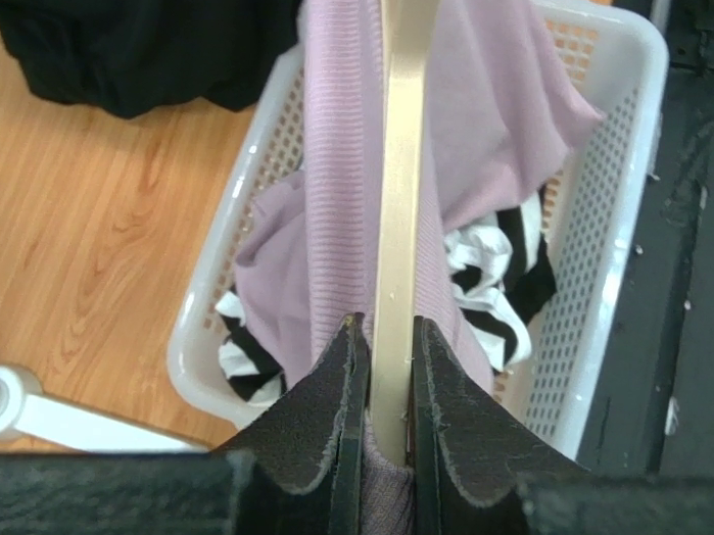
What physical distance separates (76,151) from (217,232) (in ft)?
0.811

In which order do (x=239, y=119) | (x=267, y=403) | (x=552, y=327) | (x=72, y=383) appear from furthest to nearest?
(x=239, y=119) → (x=72, y=383) → (x=552, y=327) → (x=267, y=403)

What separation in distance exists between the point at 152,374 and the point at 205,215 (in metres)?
0.139

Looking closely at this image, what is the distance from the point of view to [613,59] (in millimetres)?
480

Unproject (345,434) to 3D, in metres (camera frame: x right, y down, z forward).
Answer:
(-0.001, 0.023, 0.090)

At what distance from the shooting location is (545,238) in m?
0.517

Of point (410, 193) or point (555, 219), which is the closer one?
point (410, 193)

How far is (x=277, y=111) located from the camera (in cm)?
48.0

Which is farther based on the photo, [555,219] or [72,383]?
[72,383]

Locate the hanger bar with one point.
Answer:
(402, 110)

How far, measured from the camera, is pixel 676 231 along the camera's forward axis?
0.506 m

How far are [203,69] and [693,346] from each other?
426mm

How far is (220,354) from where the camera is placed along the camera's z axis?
1.444ft

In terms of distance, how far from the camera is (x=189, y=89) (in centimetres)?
53.8

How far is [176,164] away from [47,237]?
0.427 ft

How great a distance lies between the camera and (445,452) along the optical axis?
7.8cm

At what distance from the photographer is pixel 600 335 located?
395 millimetres

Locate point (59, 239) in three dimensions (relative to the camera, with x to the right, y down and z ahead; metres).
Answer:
(-0.261, -0.025, 0.600)
